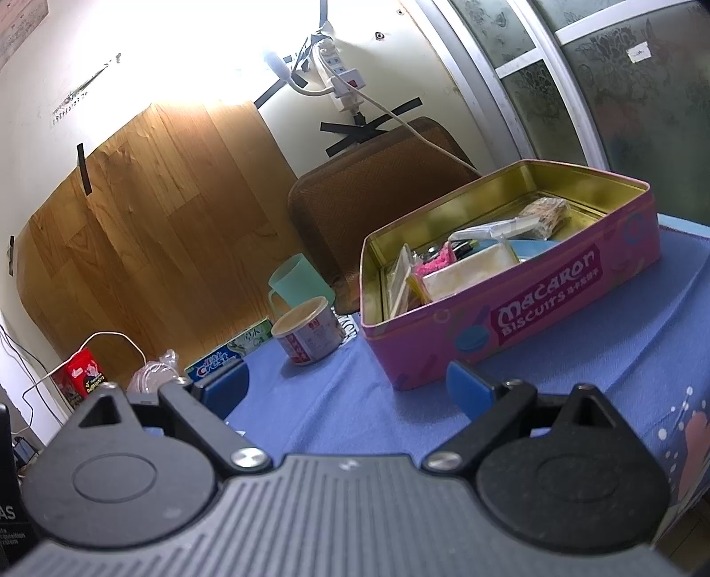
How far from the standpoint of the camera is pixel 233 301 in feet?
2.19

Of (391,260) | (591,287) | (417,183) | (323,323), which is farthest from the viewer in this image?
(417,183)

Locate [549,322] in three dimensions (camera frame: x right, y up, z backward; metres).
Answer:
(0.169, -0.035, -0.237)

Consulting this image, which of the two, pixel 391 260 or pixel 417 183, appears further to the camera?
pixel 417 183

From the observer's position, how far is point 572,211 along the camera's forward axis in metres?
0.37

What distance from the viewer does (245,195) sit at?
618 mm

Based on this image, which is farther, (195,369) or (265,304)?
(265,304)

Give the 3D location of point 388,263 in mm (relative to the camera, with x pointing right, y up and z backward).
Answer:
(67, 29, -549)

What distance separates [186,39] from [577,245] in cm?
80.3

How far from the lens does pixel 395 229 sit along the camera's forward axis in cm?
53.6

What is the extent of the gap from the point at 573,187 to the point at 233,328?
682mm

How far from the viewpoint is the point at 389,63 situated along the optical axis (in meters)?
0.61

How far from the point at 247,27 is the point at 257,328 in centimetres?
65.0

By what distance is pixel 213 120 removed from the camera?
1.863ft

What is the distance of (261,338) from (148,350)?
31.3cm

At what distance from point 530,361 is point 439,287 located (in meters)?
0.10

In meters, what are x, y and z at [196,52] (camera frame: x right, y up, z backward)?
(-0.329, 0.495, -0.529)

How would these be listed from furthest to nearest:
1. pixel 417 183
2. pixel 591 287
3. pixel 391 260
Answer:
pixel 417 183, pixel 391 260, pixel 591 287

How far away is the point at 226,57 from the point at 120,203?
1.271 feet

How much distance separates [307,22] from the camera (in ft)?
1.84

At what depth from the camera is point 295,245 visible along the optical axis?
0.66 m

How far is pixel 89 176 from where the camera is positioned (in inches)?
21.25
